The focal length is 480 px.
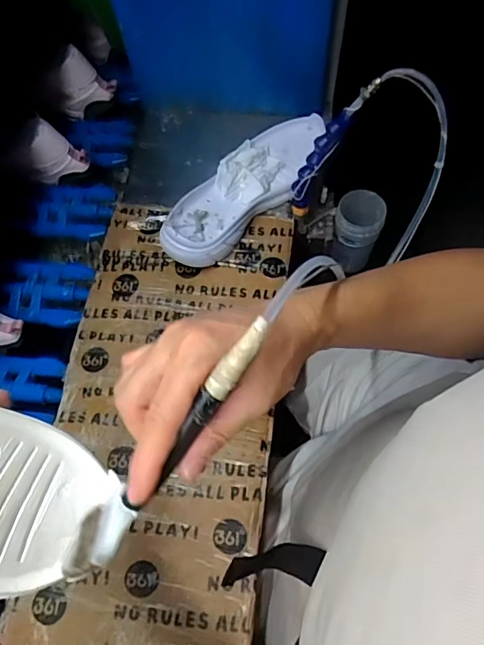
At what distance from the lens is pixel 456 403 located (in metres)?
0.251

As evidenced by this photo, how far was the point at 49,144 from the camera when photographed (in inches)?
26.34

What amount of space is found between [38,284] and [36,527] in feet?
1.498

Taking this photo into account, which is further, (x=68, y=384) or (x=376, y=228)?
(x=376, y=228)

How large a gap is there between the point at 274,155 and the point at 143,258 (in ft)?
0.781

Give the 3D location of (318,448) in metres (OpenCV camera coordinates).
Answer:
(0.093, 0.152, 0.578)

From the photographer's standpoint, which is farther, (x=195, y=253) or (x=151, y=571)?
(x=195, y=253)

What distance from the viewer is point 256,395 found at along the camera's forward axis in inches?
11.02

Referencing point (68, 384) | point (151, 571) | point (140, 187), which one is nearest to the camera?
point (151, 571)

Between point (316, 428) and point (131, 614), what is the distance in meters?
0.325

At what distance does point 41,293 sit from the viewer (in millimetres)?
657

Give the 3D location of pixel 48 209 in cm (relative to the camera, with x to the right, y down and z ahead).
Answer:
(-28.8, -16.9, 71.3)

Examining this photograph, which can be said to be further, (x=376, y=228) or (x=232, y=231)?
(x=376, y=228)

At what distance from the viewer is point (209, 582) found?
46.7 centimetres

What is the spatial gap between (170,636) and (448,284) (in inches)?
15.85

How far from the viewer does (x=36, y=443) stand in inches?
10.68

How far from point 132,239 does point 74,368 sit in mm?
193

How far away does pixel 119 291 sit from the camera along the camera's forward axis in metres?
0.613

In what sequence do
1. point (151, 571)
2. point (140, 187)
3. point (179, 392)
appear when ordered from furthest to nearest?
point (140, 187) → point (151, 571) → point (179, 392)

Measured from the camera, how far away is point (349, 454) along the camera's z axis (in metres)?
0.424

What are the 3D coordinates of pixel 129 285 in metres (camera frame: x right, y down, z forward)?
(-0.144, -0.047, 0.614)

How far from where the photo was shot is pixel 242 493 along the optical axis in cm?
50.2

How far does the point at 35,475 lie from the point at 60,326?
1.293 ft
